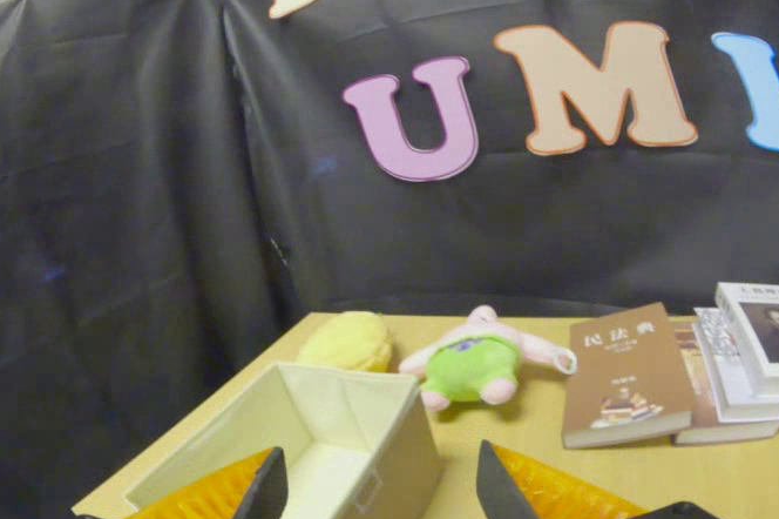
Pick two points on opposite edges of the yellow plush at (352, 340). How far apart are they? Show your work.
Real size ≈ 14.7 cm
Edges: (308, 336), (392, 344)
Size in pixels = √((392 − 308)² + (344 − 336)²) = 84 px
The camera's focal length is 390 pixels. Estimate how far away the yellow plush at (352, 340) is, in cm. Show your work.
Depth = focal length × real size / size in pixels = 390 × 14.7 / 84 = 68.2 cm
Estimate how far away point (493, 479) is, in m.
0.123
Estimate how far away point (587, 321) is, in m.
0.585
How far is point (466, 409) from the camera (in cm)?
51.8
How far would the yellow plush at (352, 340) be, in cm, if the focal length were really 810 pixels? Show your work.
Depth = focal length × real size / size in pixels = 810 × 14.7 / 84 = 141.8 cm
